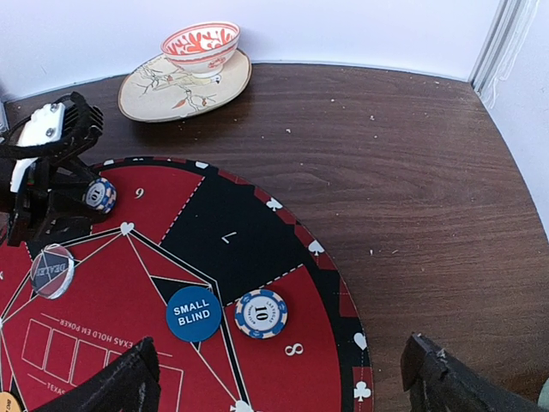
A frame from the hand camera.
Query: Need the closer of the red-patterned cup located at [199, 41] and the dealer button located at [51, 270] to the camera. Answer in a sentence.
Result: The dealer button is closer to the camera.
Query: Need the closer of the point at [304, 398] and the point at [264, 93] to the camera. Answer in a sentence.
Result: The point at [304, 398] is closer to the camera.
Query: Need the closer of the point at [406, 83] and the point at [511, 257] to the camera. Answer in a sentence.
Result: The point at [511, 257] is closer to the camera.
Query: In this picture, how far from the camera is the point at [418, 142]? Tell me briefly.
Result: About 0.332 meters from the camera.
